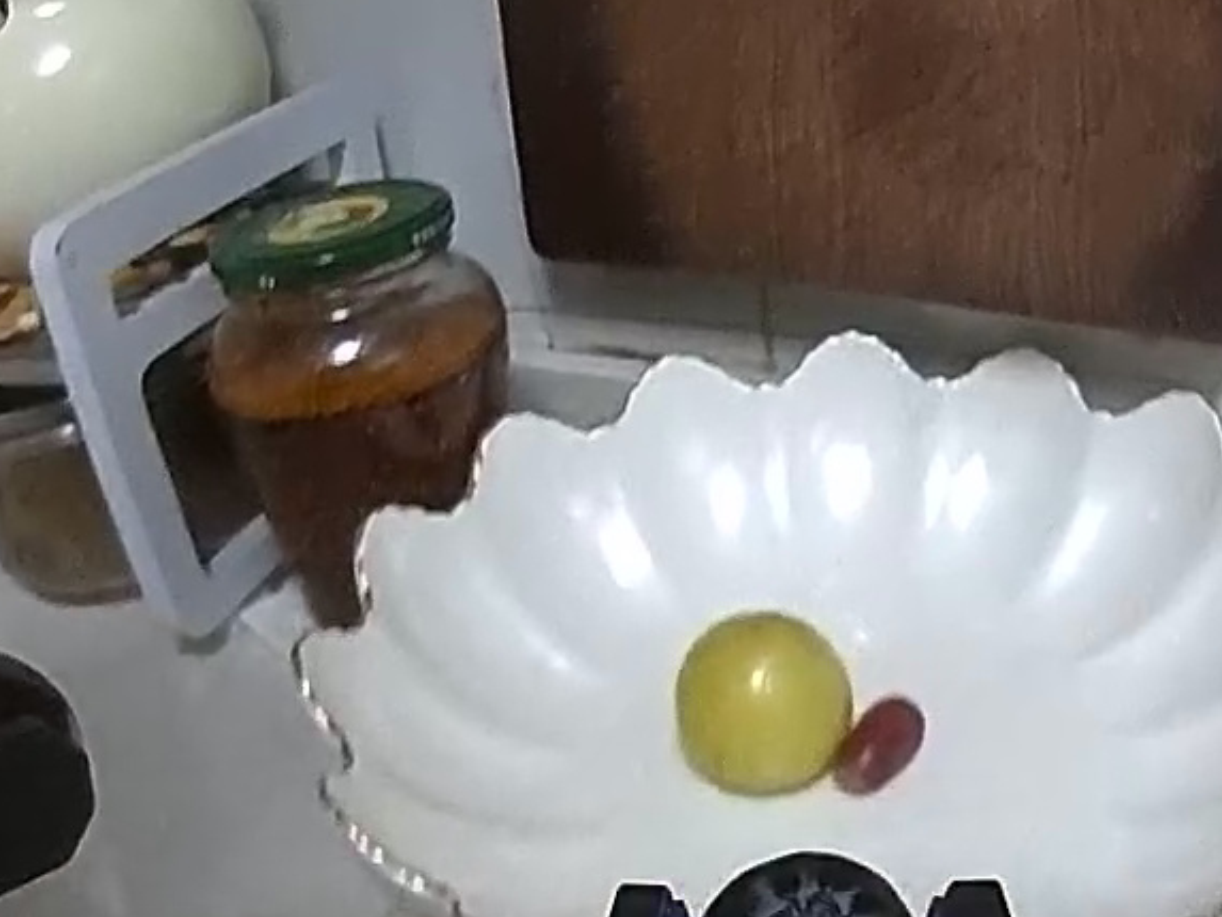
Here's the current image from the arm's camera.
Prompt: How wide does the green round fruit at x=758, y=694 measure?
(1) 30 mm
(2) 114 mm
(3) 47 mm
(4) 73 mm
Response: 3

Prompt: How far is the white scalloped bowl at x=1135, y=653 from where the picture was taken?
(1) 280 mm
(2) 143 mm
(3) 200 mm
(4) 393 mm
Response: 4

